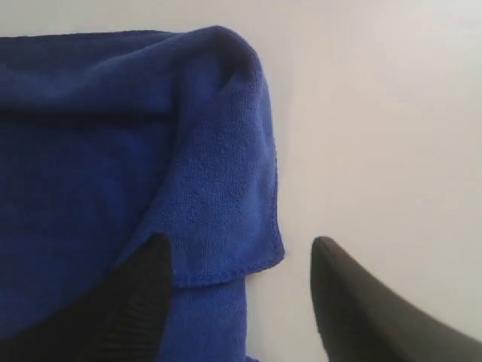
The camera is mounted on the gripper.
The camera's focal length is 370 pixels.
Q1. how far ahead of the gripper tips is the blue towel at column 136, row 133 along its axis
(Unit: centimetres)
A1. 10.3

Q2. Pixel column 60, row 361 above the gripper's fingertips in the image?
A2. no

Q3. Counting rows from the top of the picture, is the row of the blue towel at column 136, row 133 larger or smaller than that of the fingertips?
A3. smaller

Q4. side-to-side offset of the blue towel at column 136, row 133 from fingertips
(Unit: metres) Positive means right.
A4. -0.057

